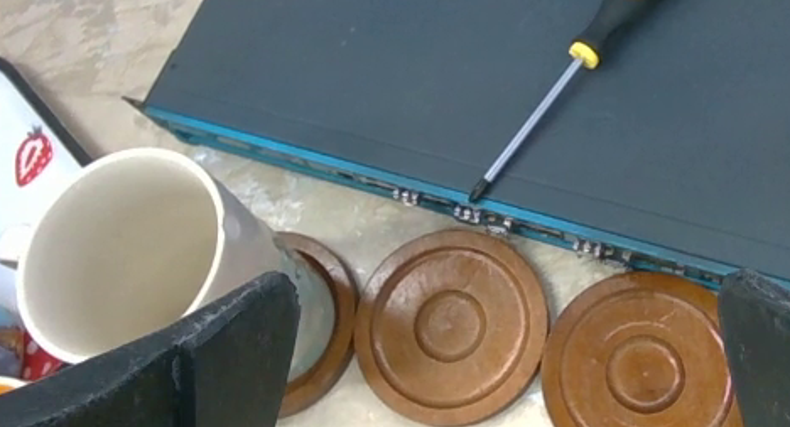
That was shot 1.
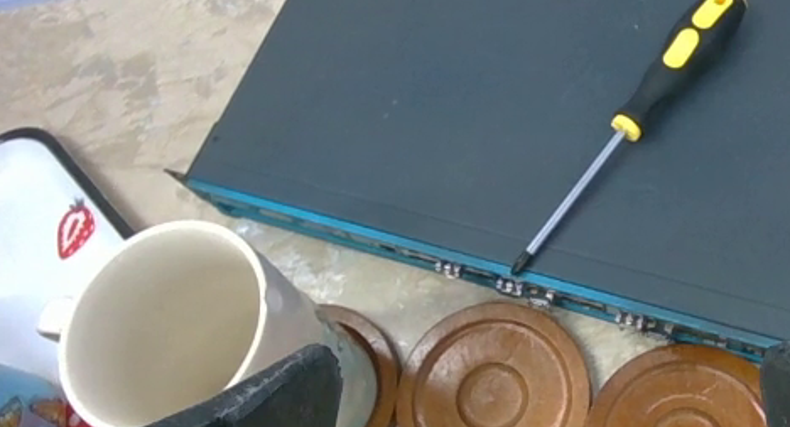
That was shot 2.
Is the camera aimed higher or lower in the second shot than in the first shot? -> higher
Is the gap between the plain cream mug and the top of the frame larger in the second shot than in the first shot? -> yes
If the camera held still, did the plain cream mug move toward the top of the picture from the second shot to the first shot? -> yes
